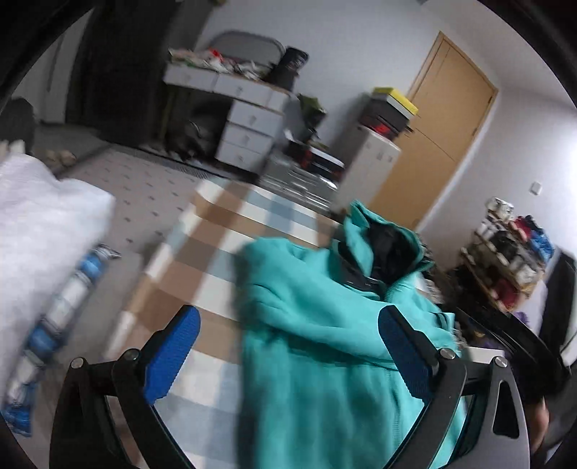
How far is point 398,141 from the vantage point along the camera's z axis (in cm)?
161.2

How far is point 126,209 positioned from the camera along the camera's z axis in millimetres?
838

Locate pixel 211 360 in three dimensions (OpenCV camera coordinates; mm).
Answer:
(-85, 127, 214)

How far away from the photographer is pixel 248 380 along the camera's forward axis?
0.215 metres

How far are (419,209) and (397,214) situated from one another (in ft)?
0.843

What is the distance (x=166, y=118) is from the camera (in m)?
1.293

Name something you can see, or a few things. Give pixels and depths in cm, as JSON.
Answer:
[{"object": "checked bedcover", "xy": [216, 252], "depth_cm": 34.6}, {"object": "teal hoodie", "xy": [325, 324], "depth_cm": 28.7}]

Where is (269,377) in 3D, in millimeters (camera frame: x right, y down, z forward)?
(-20, 144, 214)

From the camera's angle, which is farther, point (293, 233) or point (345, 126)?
point (345, 126)

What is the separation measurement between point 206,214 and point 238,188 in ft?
0.475

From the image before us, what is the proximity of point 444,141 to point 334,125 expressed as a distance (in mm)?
1099

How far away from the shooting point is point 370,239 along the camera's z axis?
1.698ft

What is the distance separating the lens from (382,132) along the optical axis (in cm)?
128.5

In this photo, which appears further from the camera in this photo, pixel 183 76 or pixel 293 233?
pixel 183 76

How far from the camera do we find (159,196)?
100.5 cm

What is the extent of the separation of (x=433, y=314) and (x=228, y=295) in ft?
1.528

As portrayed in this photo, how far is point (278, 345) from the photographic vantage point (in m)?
0.251
